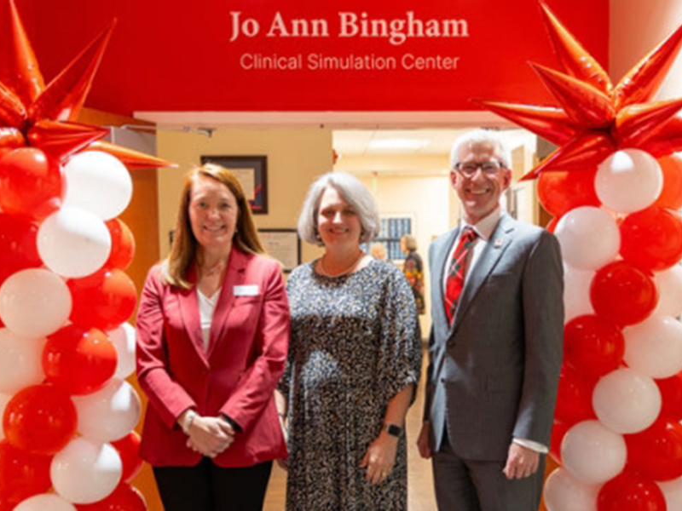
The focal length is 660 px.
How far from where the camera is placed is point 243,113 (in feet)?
9.89

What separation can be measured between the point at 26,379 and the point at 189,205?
0.74 meters

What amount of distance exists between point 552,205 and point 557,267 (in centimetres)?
46

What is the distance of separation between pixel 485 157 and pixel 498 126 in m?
1.11

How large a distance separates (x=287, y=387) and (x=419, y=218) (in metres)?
7.70

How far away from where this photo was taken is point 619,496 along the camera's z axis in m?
2.16

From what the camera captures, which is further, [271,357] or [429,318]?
[429,318]

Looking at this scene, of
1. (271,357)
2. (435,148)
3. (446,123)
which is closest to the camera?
(271,357)

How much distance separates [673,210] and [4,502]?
94.3 inches

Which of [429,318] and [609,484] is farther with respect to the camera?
[429,318]

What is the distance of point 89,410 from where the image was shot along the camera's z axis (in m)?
2.11

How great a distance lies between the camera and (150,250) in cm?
316

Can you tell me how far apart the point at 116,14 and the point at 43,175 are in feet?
4.42

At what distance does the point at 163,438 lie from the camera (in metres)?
2.01

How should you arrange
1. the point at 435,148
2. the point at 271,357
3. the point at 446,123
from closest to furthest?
the point at 271,357 < the point at 446,123 < the point at 435,148

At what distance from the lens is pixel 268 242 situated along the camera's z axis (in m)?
5.24

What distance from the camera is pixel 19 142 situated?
2.01m

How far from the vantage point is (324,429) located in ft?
6.84

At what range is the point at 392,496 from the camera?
2099mm

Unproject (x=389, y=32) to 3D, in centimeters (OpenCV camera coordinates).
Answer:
(22, -101, 299)

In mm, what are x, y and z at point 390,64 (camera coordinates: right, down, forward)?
(227, -872, 3024)

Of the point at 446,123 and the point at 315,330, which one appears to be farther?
the point at 446,123

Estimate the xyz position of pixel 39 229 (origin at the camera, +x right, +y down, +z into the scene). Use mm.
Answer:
(-921, -79, 2010)
